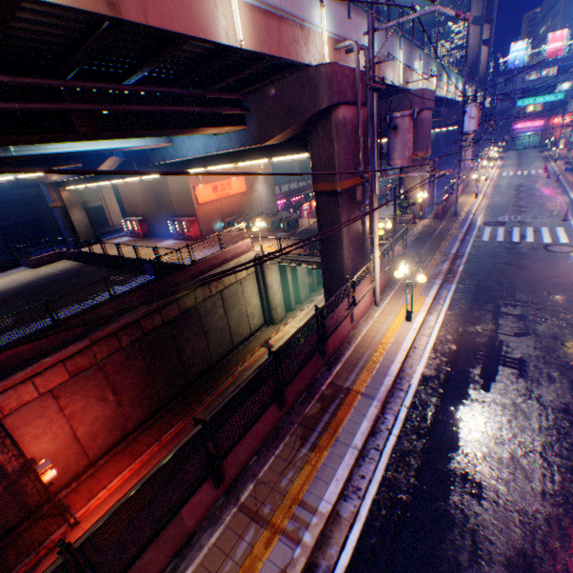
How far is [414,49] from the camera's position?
2064cm

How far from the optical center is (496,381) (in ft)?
28.8

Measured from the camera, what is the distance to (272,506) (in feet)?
20.6

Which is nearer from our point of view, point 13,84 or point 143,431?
point 13,84

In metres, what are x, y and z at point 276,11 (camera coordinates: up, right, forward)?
(8.40, -0.31, 9.20)

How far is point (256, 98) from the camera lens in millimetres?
12656

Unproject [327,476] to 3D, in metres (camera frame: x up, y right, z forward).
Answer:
(-4.14, 0.90, 6.71)

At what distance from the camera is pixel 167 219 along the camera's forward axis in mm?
30495

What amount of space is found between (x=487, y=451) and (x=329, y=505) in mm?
3814

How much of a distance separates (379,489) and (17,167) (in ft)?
87.4

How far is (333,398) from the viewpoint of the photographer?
8722 mm

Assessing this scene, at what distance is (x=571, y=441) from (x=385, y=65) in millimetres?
18612

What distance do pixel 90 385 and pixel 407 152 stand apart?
16432mm

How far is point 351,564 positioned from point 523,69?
89.2 meters

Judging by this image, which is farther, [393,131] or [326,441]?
[393,131]

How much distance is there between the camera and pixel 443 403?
833cm

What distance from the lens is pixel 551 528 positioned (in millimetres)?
5540

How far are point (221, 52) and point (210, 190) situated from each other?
806 inches

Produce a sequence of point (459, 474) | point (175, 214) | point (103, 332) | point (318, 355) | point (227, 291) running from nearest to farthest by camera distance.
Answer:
point (459, 474) < point (318, 355) < point (103, 332) < point (227, 291) < point (175, 214)

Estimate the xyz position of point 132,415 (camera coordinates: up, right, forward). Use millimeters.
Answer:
(-6812, -8151, 16136)

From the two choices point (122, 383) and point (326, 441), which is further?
point (122, 383)

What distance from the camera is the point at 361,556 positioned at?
553 cm

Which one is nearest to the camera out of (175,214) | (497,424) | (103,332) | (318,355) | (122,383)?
(497,424)
